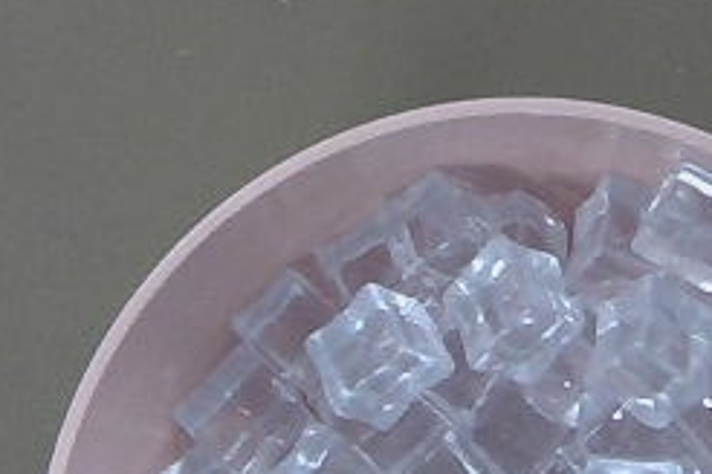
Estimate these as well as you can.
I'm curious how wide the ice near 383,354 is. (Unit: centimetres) 2.9
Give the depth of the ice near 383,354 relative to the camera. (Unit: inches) 11.9
